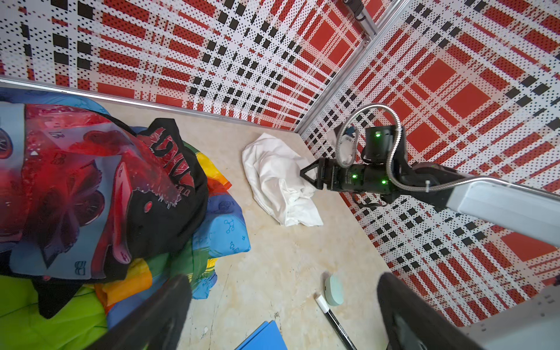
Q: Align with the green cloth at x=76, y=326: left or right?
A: left
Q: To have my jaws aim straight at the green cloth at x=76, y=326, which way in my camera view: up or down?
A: down
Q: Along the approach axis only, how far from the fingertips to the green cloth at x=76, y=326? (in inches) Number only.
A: 2.4
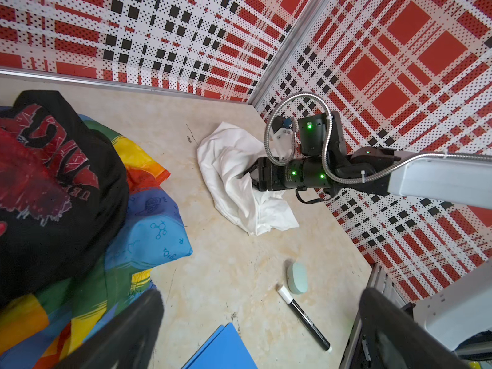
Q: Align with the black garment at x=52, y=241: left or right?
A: left
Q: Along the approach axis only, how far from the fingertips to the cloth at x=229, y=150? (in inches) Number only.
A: 16.2
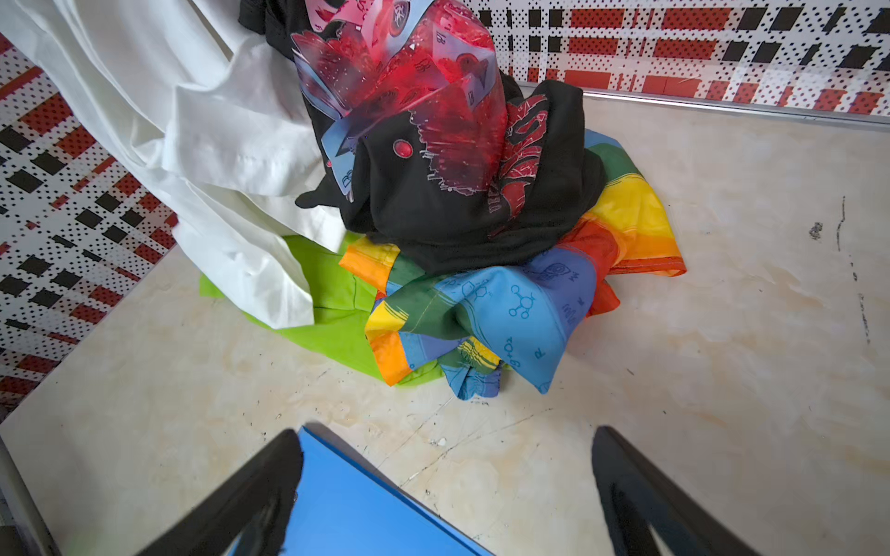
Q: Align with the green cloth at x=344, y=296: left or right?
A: left
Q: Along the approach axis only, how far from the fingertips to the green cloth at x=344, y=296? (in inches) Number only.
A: 9.4
